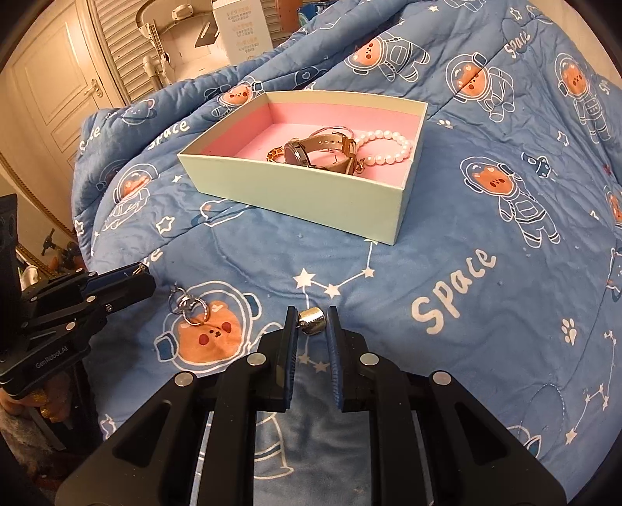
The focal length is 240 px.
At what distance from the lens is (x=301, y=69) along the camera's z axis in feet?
0.893

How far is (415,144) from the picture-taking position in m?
0.137

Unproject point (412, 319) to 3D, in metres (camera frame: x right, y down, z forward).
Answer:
(0.056, 0.038, 0.119)

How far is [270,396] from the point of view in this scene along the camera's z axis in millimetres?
65

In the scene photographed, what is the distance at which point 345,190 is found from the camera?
0.434 ft

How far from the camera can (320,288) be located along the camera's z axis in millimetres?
141

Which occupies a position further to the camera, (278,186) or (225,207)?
(225,207)

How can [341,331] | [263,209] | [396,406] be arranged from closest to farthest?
[396,406] → [341,331] → [263,209]

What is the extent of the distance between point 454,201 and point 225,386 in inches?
7.51

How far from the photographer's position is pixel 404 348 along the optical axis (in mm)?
111

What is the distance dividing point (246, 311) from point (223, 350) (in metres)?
0.028

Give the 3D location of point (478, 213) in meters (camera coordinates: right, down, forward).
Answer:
(0.130, -0.029, 0.151)

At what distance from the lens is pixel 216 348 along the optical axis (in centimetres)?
12.5

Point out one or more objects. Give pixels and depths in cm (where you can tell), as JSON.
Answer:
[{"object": "beige strap", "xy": [314, 151]}, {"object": "short shiny silver metal bead", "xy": [312, 320], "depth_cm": 11.9}, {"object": "white pearl bead bracelet", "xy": [388, 148]}, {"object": "soft blue space-print quilt", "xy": [446, 241], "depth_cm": 14.3}]

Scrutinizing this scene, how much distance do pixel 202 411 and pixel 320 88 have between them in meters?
0.367

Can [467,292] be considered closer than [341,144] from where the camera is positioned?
Yes

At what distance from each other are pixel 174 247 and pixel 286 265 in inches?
4.09

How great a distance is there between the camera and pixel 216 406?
5.5 centimetres
